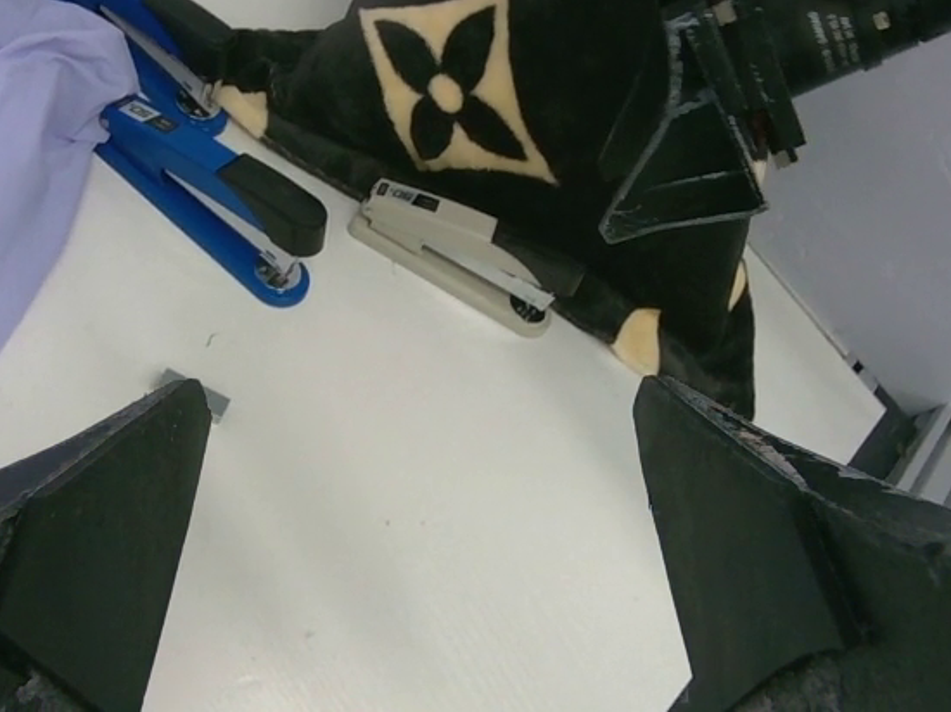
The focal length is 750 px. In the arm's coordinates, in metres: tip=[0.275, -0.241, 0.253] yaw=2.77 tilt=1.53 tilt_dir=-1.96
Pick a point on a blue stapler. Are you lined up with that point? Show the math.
Blue stapler: at (232, 203)
Going straight down, the gripper lands at: (194, 643)
Offset right in the image: about -0.027 m (measured in the arm's xy plane; from this camera angle, the point appears right of the landing spot)
Offset up in the image: about 0.210 m
Image right, in the arm's axes = (cos(yaw), sin(yaw)) = (cos(2.77), sin(2.77)) = (-0.932, 0.363)
Image up, in the arm's axes = (-sin(yaw), cos(yaw)) = (-0.363, -0.932)
Move = offset right * image right + offset up * image up = -0.027 * (-0.932, 0.363) + 0.210 * (-0.363, -0.932) = (-0.051, -0.206) m
New position = tip + move = (0.275, -0.241) + (-0.051, -0.206) = (0.224, -0.447) m
Length of the move = sqrt((-0.051)^2 + (-0.206)^2) = 0.212 m
Lined up (within 0.02 m)? 0.212 >= 0.02, so no
